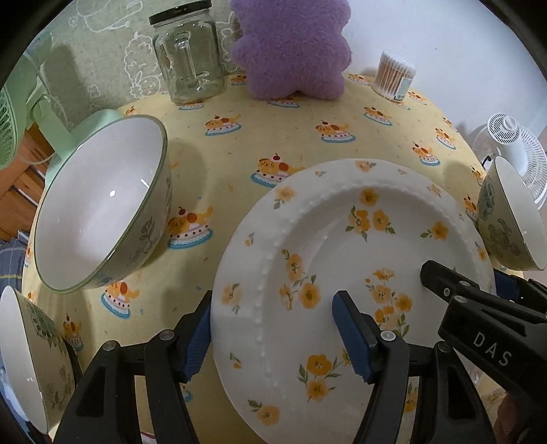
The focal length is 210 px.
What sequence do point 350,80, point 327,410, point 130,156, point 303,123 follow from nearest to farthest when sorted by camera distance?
point 327,410
point 130,156
point 303,123
point 350,80

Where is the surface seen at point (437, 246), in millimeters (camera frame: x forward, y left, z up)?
(126, -124, -6)

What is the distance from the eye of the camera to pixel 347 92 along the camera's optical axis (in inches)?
8.89

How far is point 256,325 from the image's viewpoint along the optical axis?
96 millimetres

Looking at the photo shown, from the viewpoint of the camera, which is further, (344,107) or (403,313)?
(344,107)

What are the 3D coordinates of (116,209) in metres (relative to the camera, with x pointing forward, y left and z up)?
(0.127, 0.123, 0.022)

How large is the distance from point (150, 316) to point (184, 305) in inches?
1.15

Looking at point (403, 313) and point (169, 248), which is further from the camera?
point (169, 248)

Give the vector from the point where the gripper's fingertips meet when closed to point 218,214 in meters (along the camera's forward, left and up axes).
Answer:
(0.022, 0.043, 0.052)

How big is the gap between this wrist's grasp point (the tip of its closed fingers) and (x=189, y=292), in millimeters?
59

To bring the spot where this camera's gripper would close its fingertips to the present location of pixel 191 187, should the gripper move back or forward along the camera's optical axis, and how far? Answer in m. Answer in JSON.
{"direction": "forward", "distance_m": 0.031}

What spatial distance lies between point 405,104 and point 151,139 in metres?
0.34

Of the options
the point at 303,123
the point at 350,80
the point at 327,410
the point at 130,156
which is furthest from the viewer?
the point at 350,80

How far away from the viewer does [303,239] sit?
12.5 cm

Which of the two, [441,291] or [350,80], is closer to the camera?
[441,291]

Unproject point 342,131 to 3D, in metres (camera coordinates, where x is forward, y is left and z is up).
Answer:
(0.190, -0.068, 0.111)

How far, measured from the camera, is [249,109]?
0.664 feet

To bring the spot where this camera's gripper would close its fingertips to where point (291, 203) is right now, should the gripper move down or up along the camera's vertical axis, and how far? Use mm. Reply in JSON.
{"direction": "up", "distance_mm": 56}

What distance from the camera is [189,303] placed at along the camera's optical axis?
0.13 metres

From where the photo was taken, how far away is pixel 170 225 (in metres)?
0.15

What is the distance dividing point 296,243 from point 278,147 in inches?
4.05

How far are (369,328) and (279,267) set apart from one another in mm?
56

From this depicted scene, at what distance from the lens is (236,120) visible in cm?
19.5

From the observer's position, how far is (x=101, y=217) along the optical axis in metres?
0.12

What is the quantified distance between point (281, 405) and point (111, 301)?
0.14m

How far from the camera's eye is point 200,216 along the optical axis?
15.2cm

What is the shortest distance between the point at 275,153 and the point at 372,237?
0.354ft
